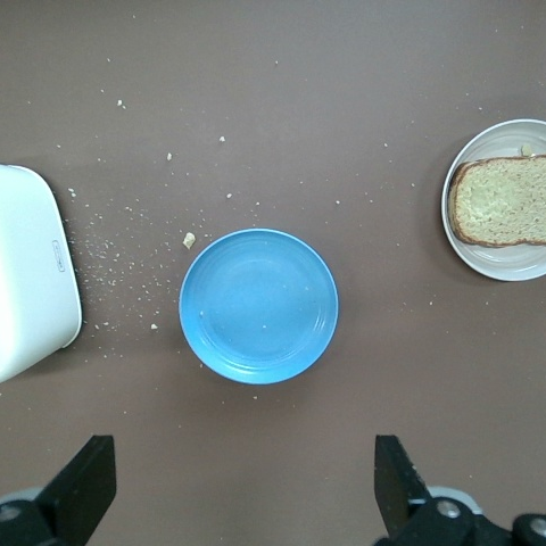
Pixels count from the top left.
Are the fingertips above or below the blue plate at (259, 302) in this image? below
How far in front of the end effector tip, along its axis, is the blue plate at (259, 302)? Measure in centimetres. about 40.5 centimeters
